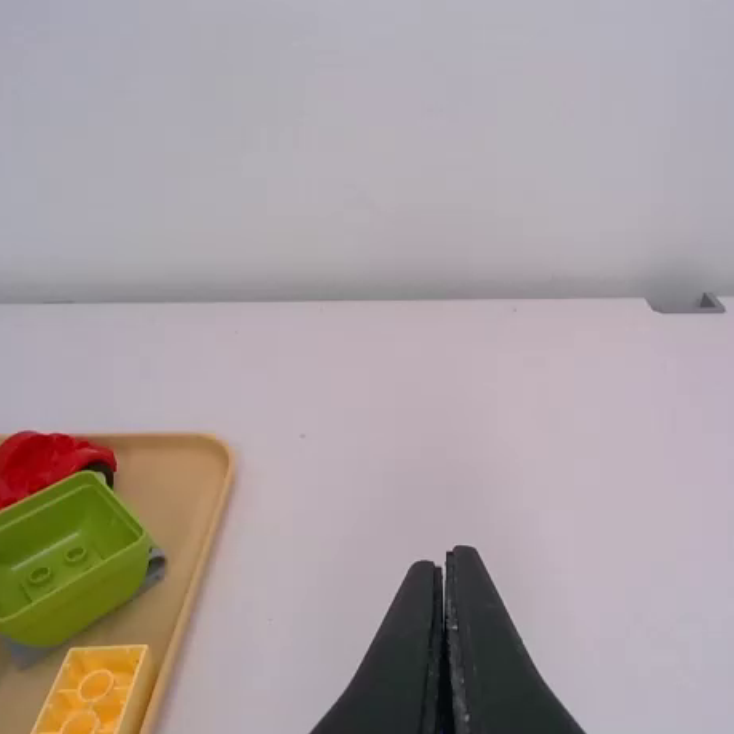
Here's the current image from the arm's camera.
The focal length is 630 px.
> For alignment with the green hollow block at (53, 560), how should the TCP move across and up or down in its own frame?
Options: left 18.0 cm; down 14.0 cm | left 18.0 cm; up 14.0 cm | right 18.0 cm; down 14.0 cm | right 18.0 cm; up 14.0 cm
left 18.0 cm; down 14.0 cm
